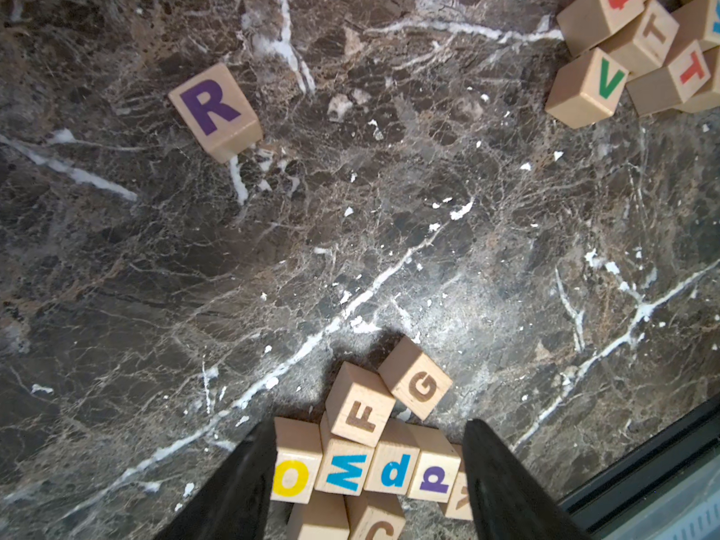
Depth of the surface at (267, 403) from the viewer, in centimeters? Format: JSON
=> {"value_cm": 19.5}
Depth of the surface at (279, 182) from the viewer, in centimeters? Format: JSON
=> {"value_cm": 18.0}
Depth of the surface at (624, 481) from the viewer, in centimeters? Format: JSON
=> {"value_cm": 27.2}
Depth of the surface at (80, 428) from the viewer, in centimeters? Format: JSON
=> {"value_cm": 17.4}
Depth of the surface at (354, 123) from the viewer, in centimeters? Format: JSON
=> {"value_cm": 18.5}
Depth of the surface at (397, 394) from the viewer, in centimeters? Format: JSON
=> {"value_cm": 18.0}
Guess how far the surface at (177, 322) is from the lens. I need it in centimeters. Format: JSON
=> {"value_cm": 17.8}
